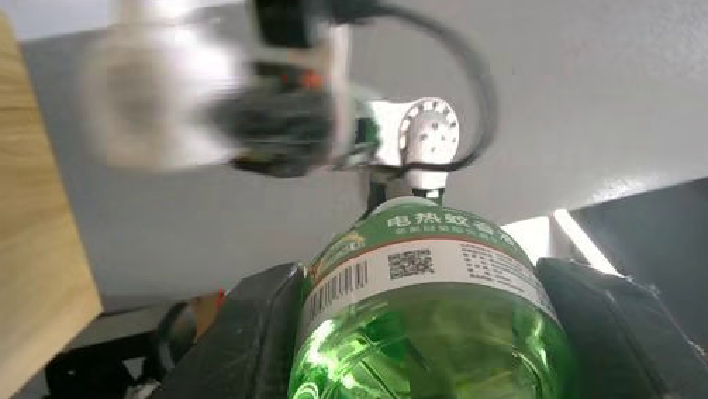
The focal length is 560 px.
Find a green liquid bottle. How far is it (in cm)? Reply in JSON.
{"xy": [431, 379], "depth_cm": 7.8}
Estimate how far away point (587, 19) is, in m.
0.827
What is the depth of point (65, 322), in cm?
48.1
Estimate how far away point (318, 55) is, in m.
0.291
